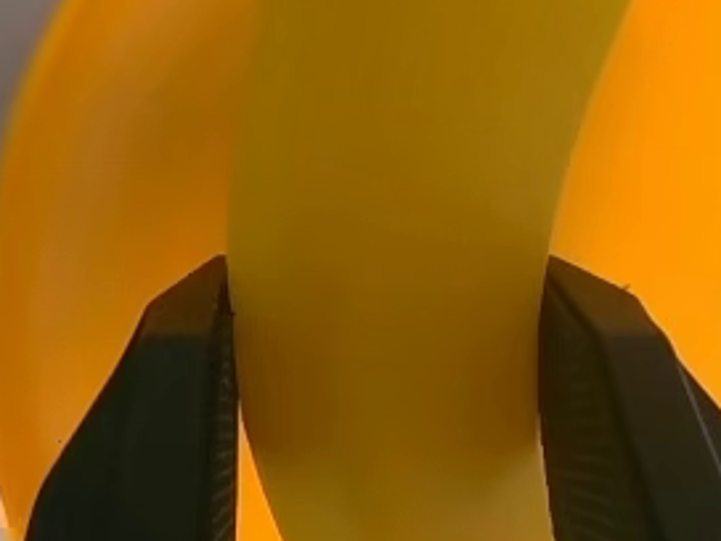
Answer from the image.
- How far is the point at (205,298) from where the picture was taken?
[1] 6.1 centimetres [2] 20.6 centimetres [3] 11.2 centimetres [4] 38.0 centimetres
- [3]
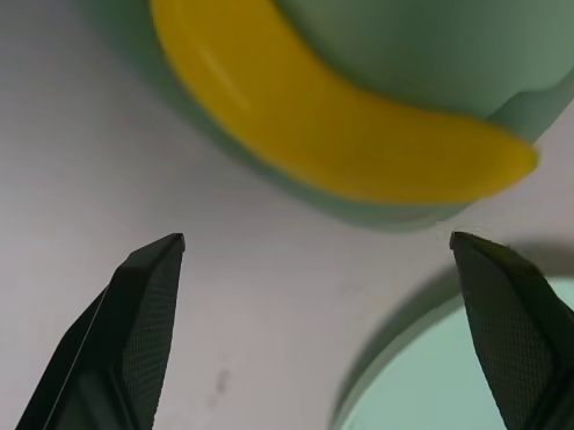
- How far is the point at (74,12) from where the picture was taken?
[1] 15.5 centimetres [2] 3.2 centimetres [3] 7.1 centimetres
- [1]
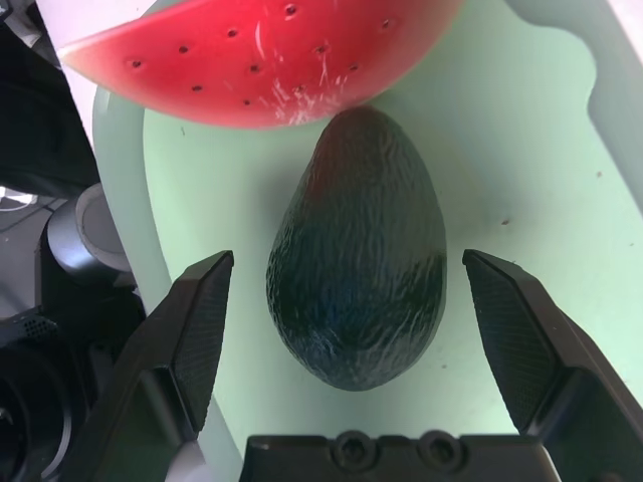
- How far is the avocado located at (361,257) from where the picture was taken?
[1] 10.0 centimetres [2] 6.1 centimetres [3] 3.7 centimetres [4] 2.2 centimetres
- [1]
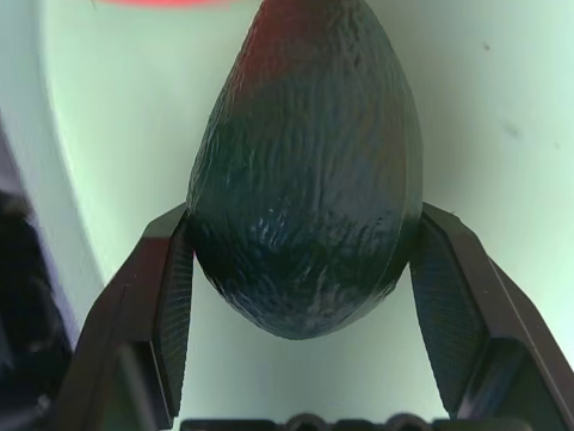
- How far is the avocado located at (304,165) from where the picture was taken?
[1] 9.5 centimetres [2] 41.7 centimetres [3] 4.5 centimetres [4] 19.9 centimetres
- [1]
